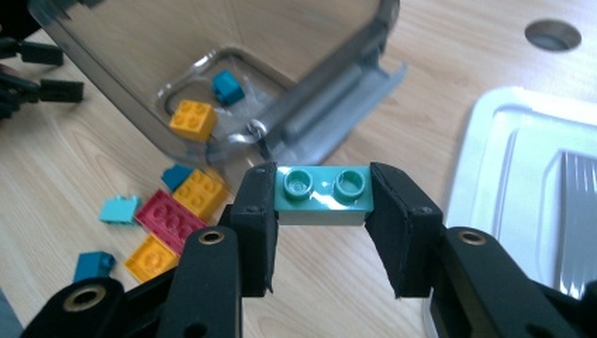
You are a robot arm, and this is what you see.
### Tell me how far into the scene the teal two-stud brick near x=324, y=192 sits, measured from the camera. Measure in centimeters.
9.5

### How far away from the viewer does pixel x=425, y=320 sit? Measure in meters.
0.206

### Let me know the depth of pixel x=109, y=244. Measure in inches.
10.3

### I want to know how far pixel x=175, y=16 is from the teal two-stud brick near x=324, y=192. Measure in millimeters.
302

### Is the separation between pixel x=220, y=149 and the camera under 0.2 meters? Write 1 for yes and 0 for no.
1

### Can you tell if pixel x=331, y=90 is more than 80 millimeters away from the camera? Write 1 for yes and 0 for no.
1

